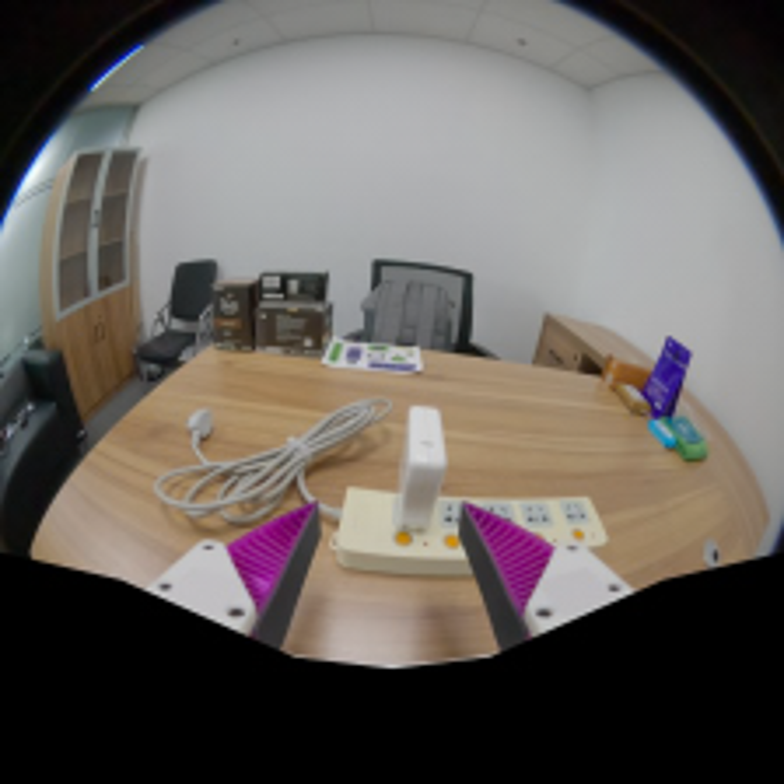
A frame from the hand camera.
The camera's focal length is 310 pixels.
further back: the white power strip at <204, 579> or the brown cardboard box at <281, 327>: brown cardboard box
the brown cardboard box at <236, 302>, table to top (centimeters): 14.0
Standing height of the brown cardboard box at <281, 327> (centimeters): 10.1
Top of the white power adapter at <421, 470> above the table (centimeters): 11.1
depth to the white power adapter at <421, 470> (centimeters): 20.4
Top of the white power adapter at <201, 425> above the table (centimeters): 3.2
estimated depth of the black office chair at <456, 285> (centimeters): 115.5
